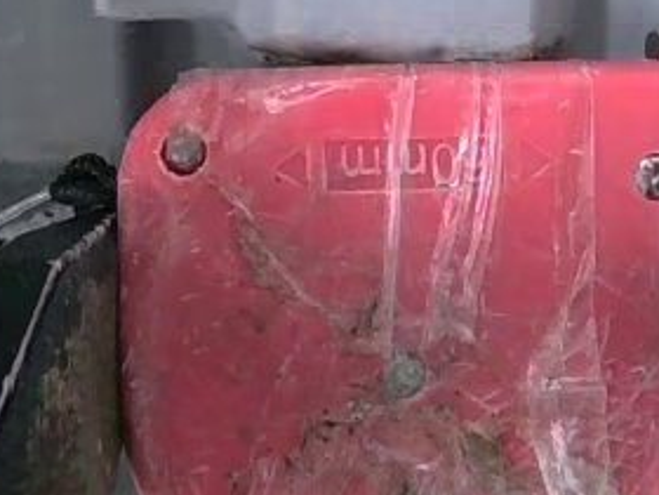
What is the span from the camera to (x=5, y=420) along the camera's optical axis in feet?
0.20

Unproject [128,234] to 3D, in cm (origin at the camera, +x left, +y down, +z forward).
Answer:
(2.0, -0.1, 9.0)

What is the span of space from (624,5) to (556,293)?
0.109ft

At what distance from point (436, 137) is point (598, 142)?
0.02 m

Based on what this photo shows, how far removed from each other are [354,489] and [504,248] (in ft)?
0.09

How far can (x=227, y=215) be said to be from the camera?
8.7cm

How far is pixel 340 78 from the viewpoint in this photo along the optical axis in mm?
88

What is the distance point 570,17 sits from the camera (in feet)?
0.32

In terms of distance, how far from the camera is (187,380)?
0.09m

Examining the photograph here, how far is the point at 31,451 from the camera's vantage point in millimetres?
66

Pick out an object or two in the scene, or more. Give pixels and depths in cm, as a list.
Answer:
- tape measure [413,364]: 8.9 cm

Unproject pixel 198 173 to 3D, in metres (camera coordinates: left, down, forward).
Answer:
(0.012, -0.007, 0.087)

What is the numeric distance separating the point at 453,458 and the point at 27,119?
59mm

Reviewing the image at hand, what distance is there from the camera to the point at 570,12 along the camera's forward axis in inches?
3.87

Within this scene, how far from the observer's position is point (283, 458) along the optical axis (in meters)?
0.09
